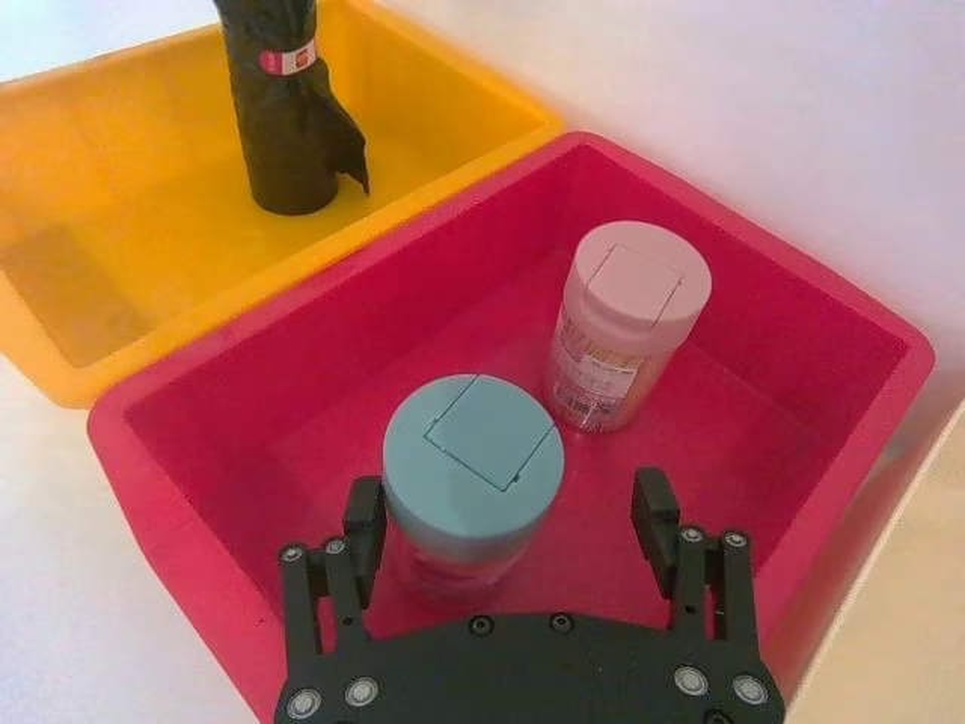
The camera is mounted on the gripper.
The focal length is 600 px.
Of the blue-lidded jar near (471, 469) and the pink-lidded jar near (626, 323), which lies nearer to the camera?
The blue-lidded jar
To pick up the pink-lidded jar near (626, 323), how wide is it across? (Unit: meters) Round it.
About 0.04 m
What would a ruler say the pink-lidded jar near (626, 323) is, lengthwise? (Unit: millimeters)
About 88 mm
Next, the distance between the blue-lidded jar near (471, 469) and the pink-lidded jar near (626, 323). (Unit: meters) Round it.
About 0.08 m
